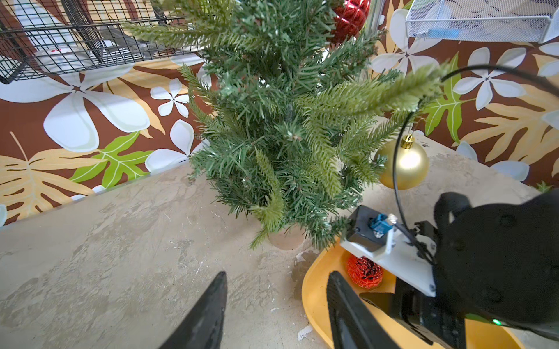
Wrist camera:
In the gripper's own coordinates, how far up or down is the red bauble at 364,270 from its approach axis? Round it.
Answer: down: 18 centimetres
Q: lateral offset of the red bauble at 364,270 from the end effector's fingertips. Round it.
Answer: right: 13 centimetres
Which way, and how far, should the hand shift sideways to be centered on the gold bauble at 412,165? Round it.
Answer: right: 15 centimetres
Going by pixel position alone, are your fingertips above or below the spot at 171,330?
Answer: above
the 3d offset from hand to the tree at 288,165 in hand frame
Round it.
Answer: right: 1 centimetre, up: 0 centimetres, forward: 12 centimetres
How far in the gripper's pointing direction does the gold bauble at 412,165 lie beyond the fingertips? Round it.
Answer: 13 centimetres
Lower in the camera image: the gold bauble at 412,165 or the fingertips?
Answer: the fingertips
